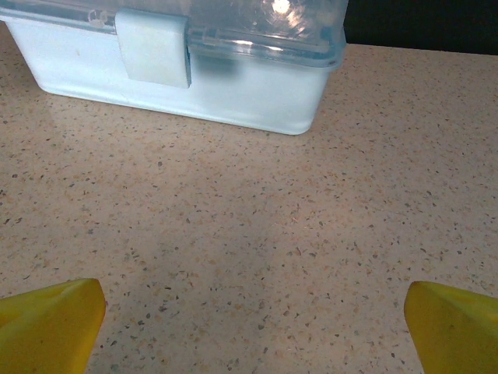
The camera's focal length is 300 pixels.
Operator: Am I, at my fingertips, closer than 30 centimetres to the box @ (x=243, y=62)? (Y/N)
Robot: Y
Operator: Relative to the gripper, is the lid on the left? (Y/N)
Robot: N
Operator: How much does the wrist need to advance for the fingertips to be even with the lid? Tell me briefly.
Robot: About 16.1 centimetres, forward only.
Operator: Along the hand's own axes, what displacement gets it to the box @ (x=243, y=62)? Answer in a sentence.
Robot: Move 0.8 centimetres left, 5.4 centimetres up and 16.3 centimetres forward.
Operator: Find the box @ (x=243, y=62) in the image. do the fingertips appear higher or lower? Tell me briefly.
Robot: The fingertips are lower in the image.
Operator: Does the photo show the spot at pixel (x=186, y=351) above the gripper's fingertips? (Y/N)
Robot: N.
